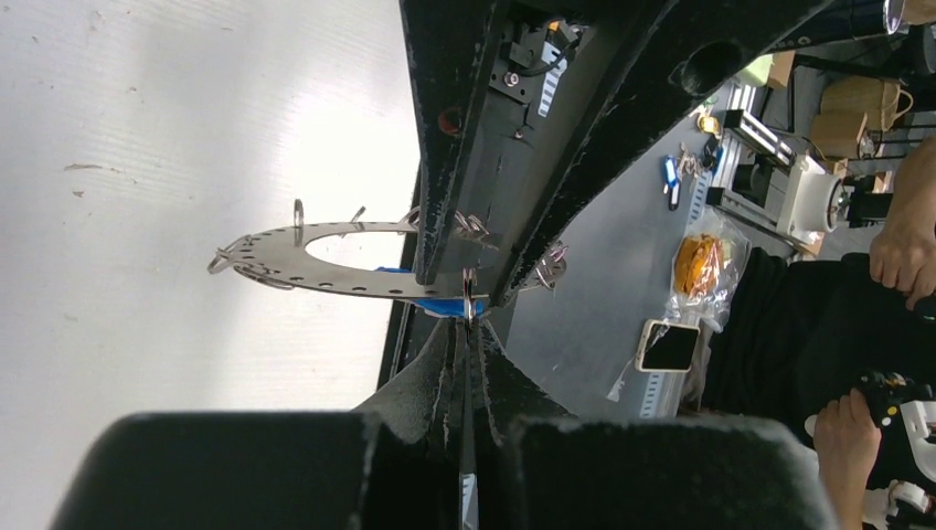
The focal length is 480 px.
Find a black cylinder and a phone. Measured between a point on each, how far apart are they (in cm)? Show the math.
Black cylinder: pixel (817, 32), depth ≈ 59.4 cm
Phone: pixel (668, 339), depth ≈ 74.9 cm
Difference across the image ≈ 42.6 cm
Depth difference = 74.9 - 59.4 = 15.5 cm
Distance = sqrt(difference across the image^2 + depth difference^2) = sqrt(42.6^2 + 15.5^2) = 45.3 cm
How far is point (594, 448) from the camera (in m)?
0.032
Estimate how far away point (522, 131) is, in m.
0.503
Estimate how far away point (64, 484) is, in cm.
31.2
